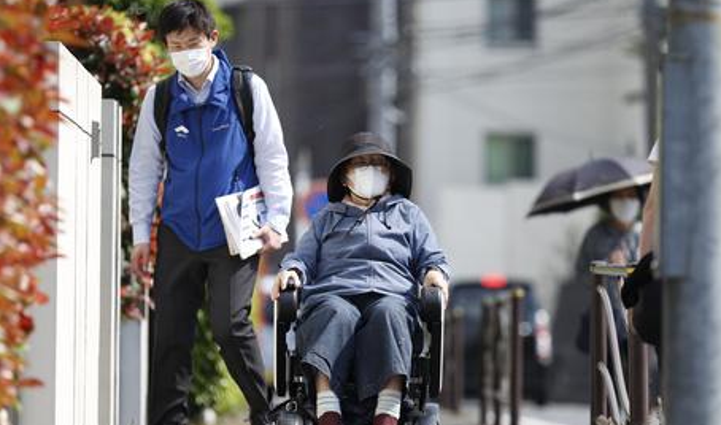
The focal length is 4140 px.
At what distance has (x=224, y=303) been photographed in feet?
49.9

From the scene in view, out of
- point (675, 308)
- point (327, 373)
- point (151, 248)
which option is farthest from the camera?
point (151, 248)

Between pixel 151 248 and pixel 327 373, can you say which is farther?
pixel 151 248

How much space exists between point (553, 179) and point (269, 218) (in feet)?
40.1

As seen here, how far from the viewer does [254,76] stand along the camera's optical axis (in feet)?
50.5

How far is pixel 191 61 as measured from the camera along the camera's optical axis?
15.1 metres

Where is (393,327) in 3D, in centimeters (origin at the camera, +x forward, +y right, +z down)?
(1426, 11, 40)

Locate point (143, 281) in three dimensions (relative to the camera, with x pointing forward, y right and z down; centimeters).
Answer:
(1650, -86, 28)

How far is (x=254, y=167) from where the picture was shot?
50.6 ft

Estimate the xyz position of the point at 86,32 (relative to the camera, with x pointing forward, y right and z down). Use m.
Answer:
(17.52, -1.16, -0.76)

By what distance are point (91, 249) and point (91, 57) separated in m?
3.71

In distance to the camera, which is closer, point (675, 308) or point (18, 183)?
point (18, 183)

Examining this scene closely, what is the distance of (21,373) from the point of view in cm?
1000

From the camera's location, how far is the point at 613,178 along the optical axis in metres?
24.3

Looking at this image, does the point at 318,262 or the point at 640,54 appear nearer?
the point at 318,262

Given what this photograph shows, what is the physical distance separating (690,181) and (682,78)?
0.82 ft

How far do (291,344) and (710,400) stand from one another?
16.5ft

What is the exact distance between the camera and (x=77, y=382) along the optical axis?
13.0 metres

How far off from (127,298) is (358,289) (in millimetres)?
2543

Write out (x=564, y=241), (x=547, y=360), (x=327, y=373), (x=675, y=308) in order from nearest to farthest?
(x=675, y=308), (x=327, y=373), (x=547, y=360), (x=564, y=241)

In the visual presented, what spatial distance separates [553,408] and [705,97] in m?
37.3

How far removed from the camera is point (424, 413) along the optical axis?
47.2 ft

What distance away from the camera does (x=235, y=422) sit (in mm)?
26229
